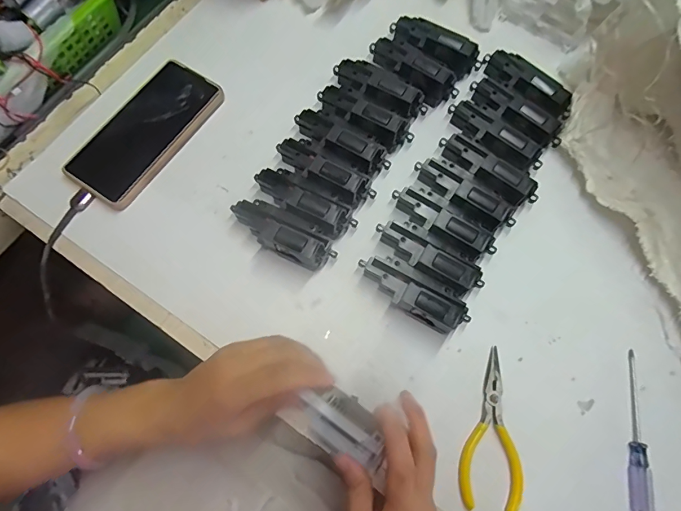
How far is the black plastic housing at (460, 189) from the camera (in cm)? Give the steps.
Edges: (423, 162), (511, 225)
True size ≈ 10.3 cm
Apparent size = √((511 − 423)² + (225 − 162)²) = 108 px
Focal length ≈ 390 px
Distance from the camera = focal length × true size / apparent size = 390 × 10.3 / 108 = 37.2 cm
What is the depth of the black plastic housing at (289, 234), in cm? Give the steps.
Edges: (231, 207), (334, 258)
True size ≈ 10.6 cm
Apparent size = √((334 − 231)² + (258 − 207)²) = 115 px
Distance from the camera = focal length × true size / apparent size = 390 × 10.6 / 115 = 35.9 cm
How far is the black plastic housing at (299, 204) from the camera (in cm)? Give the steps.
Edges: (260, 171), (348, 227)
True size ≈ 9.8 cm
Apparent size = √((348 − 260)² + (227 − 171)²) = 104 px
Distance from the camera = focal length × true size / apparent size = 390 × 9.8 / 104 = 36.8 cm
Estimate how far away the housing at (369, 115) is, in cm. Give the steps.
Edges: (326, 86), (404, 141)
True size ≈ 9.8 cm
Apparent size = √((404 − 326)² + (141 − 86)²) = 95 px
Distance from the camera = focal length × true size / apparent size = 390 × 9.8 / 95 = 40.2 cm
